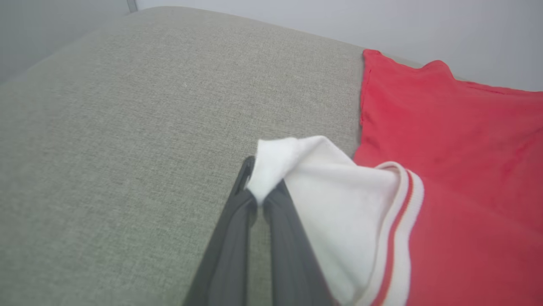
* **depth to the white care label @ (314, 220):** No white care label in view
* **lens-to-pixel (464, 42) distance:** 46.8 cm
